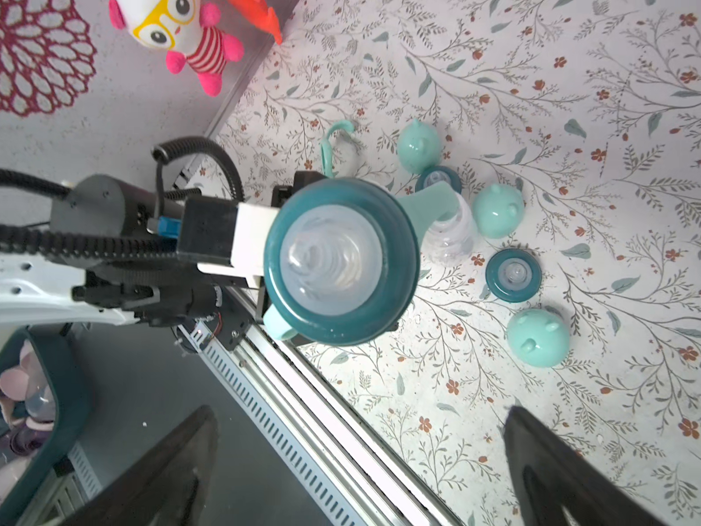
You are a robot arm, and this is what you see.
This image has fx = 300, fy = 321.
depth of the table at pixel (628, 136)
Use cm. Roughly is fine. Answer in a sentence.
Looking through the camera, the table at pixel (628, 136) is about 37 centimetres away.
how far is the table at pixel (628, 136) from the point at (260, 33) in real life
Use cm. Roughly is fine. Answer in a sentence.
The Euclidean distance from the point at (260, 33) to the table at pixel (628, 136) measures 66 centimetres.
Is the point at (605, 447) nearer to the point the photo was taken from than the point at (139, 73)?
yes
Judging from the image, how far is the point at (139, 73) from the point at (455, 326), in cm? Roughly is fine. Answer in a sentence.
Going straight from the point at (139, 73) to the point at (455, 326) covers 70 centimetres.
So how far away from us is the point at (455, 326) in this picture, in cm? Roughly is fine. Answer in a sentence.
The z-distance from the camera to the point at (455, 326) is 42 centimetres.
